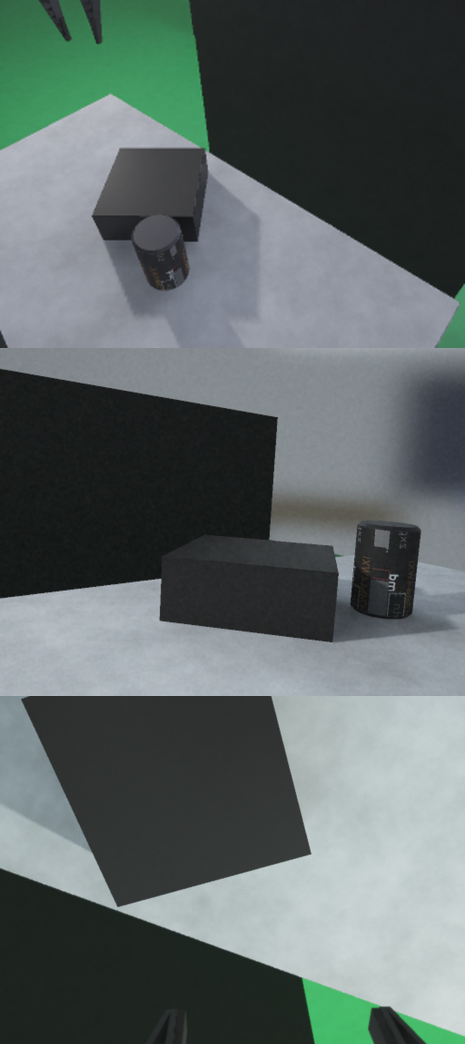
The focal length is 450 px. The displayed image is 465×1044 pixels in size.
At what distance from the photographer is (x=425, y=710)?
39.3 cm

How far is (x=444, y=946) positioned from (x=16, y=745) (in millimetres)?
478

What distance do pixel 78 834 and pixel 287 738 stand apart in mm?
222

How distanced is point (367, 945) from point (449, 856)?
0.407ft

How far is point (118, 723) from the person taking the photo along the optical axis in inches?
13.22

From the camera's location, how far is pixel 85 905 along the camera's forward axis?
106.6 cm

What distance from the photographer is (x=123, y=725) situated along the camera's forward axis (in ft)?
1.104

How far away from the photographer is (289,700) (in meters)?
0.393

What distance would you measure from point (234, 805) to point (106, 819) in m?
0.105

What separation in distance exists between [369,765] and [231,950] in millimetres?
238

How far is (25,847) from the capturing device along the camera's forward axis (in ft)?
1.485

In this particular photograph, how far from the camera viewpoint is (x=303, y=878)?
459 millimetres

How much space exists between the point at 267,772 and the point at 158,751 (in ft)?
0.278

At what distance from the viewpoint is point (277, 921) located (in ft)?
1.574

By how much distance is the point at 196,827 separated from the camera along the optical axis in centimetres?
36.6

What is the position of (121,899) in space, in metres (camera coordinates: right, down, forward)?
(-0.098, 0.026, 0.394)

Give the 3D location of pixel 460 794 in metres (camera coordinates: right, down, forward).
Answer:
(0.214, -0.070, 0.422)

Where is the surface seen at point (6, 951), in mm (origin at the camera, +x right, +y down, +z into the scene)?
(-421, 153, 833)
